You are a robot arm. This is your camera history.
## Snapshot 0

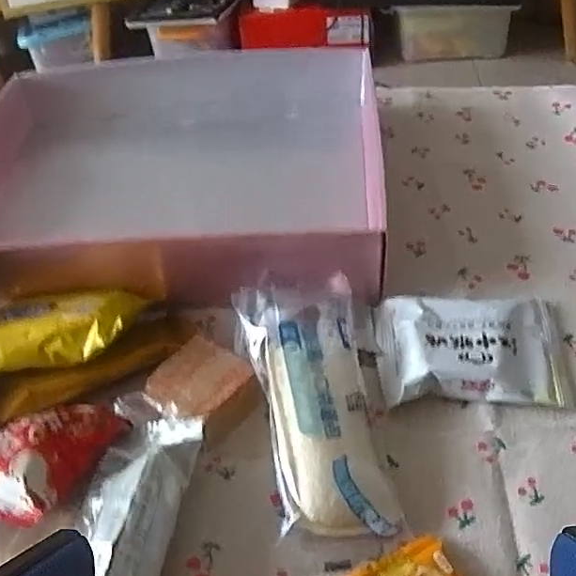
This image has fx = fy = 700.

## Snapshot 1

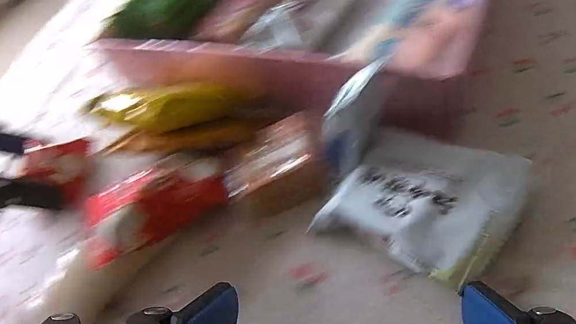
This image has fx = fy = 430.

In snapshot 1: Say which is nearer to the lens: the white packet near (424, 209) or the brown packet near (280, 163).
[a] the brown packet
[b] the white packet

[b]

